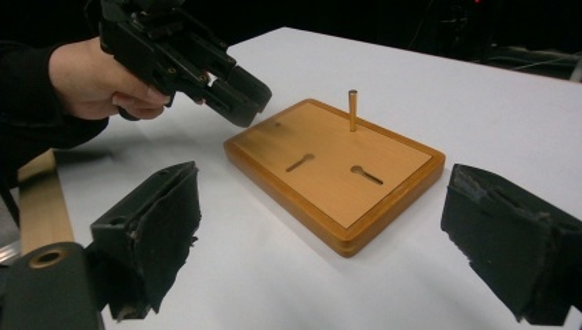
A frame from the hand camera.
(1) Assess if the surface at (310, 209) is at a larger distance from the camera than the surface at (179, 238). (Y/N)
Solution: Y
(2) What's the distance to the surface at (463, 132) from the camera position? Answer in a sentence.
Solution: The distance between the camera and the surface at (463, 132) comes out to 29.4 cm.
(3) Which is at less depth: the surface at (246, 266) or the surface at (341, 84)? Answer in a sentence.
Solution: Comparing the surface at (246, 266) with the surface at (341, 84), the nearer to the camera is the surface at (246, 266).
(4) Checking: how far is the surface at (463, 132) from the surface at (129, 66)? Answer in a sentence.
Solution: Measured point to point, the surface at (463, 132) and the surface at (129, 66) are 30.4 cm apart.
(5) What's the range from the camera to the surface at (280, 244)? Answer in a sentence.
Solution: The surface at (280, 244) is at a depth of 22.3 cm.
